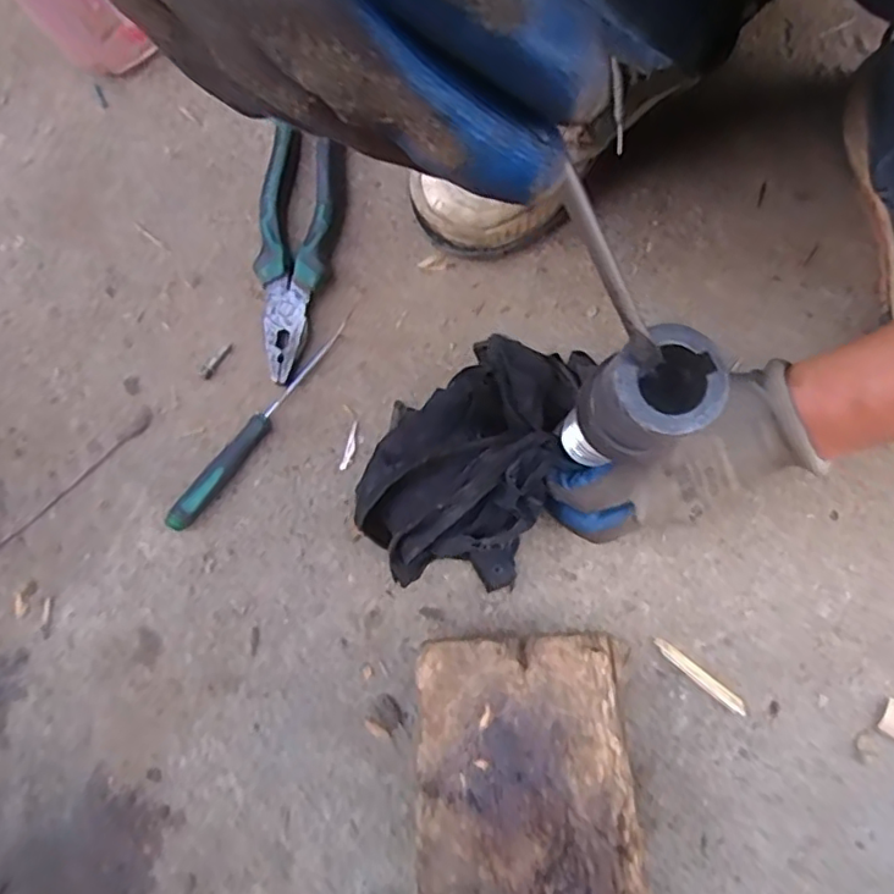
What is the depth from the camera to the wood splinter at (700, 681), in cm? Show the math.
Edge pixels: (653, 640), (747, 714)
Actual size parallel to the image plane ≈ 7.3 cm
Apparent size = √((747 - 653)² + (714 - 640)²) = 120 px
Focal length ≈ 690 px
Depth = focal length · actual size / apparent size = 690 · 7.3 / 120 = 42.0 cm
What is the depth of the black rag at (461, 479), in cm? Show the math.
Edge pixels: (504, 335), (399, 585)
Actual size parallel to the image plane ≈ 16.0 cm
Apparent size = √((504 - 399)² + (585 - 335)²) = 271 px
Depth = focal length · actual size / apparent size = 690 · 16.0 / 271 = 40.7 cm
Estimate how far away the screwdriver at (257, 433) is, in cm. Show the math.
Edge pixels: (346, 324), (170, 528)
Actual size parallel to the image plane ≈ 17.8 cm
Apparent size = √((346 - 170)² + (528 - 324)²) = 269 px
Depth = focal length · actual size / apparent size = 690 · 17.8 / 269 = 45.7 cm
